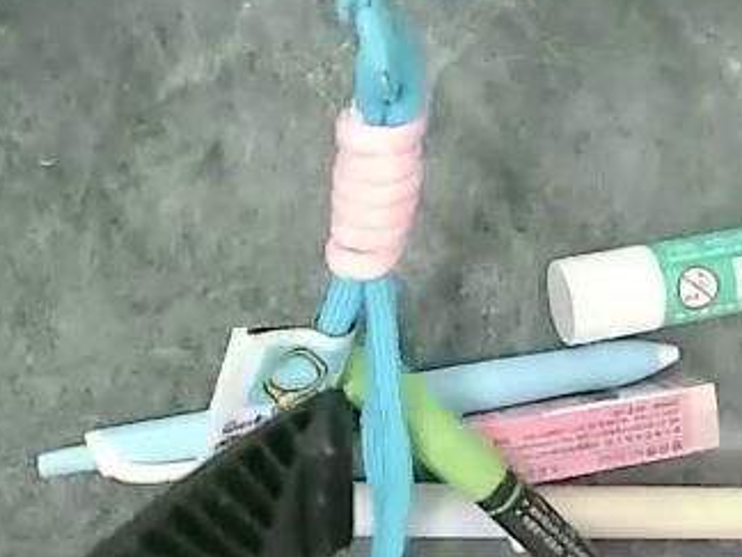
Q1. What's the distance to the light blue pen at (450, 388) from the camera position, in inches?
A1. 9.2

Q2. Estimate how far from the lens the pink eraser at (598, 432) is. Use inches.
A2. 9.2

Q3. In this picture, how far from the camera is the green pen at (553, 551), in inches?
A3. 9.2

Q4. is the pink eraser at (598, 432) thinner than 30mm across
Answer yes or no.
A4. yes

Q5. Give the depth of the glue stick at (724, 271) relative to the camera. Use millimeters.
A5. 236

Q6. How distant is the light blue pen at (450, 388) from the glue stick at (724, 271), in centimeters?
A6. 6.8

